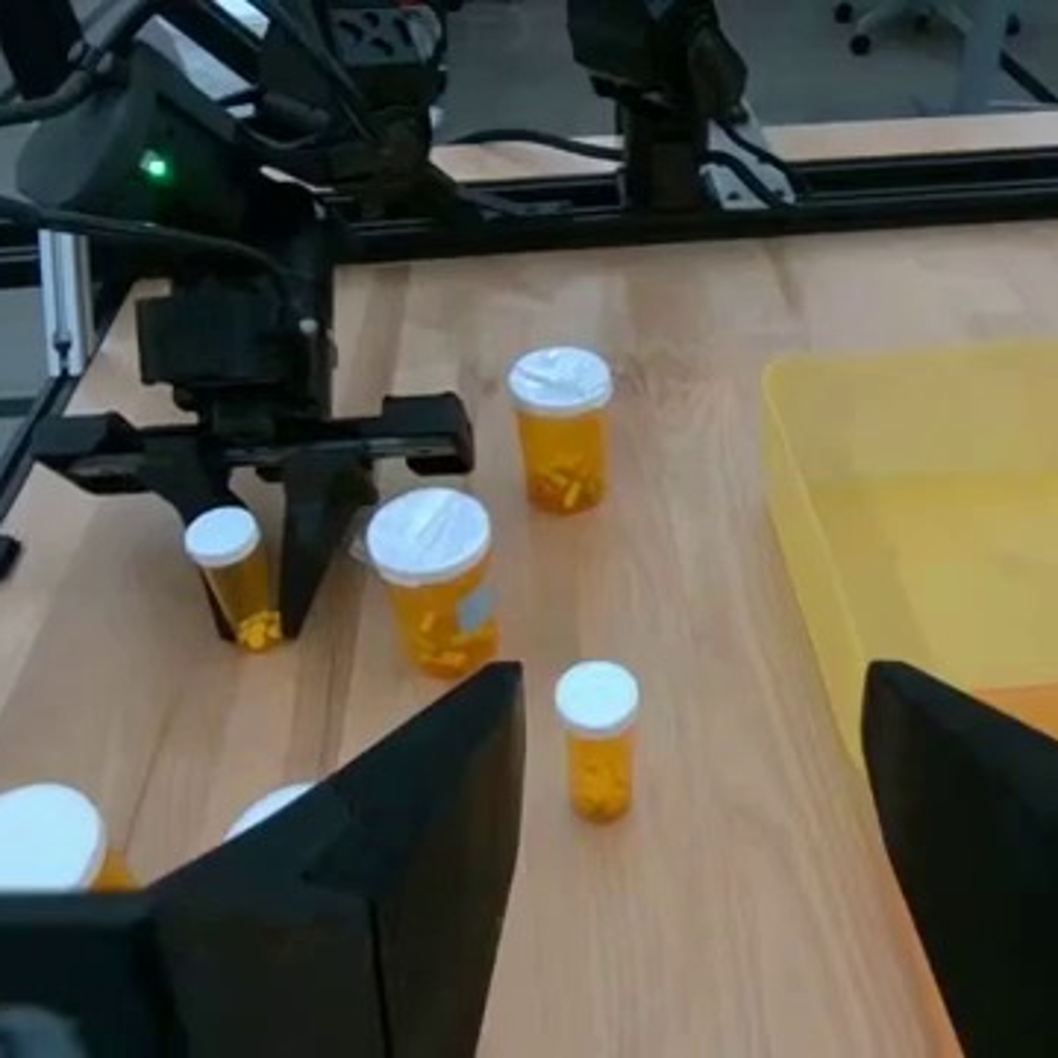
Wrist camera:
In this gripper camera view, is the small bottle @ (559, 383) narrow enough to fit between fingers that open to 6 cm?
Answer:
Yes
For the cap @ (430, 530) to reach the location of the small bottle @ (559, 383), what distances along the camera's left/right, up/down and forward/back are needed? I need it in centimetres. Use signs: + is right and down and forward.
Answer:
(+4.5, -6.4, +6.1)
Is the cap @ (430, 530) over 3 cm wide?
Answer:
Yes
